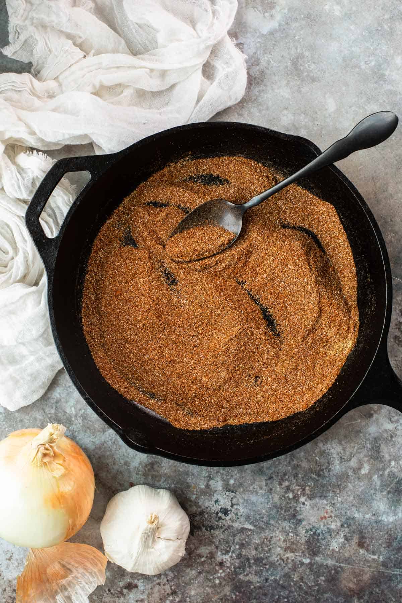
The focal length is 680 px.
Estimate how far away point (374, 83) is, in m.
0.616
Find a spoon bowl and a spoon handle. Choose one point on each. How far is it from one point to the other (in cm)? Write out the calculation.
Spoon bowl: pixel (214, 219), depth ≈ 58.3 cm
Spoon handle: pixel (340, 149), depth ≈ 52.2 cm
Gap in the image plane ≈ 10.6 cm
Depth gap = 58.3 - 52.2 = 6.1 cm
Straight-line distance = sqrt(gap in the image plane^2 + depth gap^2) = sqrt(10.6^2 + 6.1^2) = 12.2 cm
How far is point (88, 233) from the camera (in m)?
0.602
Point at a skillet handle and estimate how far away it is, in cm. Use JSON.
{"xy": [45, 195], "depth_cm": 55.0}
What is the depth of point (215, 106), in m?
0.604
